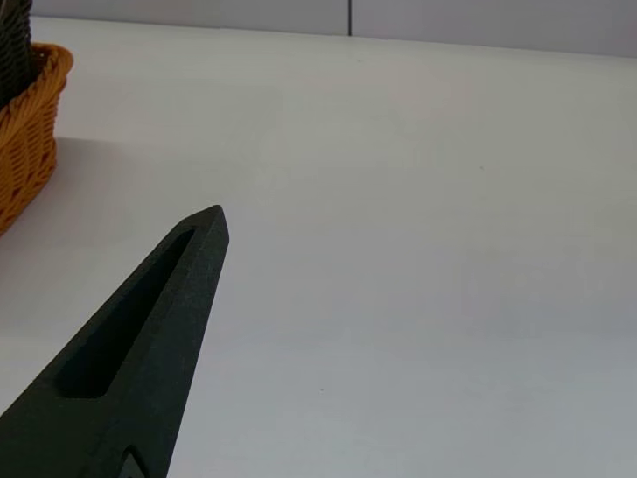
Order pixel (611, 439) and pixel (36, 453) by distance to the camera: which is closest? pixel (36, 453)
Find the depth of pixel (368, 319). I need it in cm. 37.5
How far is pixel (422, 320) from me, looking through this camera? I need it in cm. 37.2
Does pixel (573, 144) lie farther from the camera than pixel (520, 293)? Yes
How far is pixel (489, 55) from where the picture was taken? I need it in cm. 67.8
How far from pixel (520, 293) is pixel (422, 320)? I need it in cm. 7.7
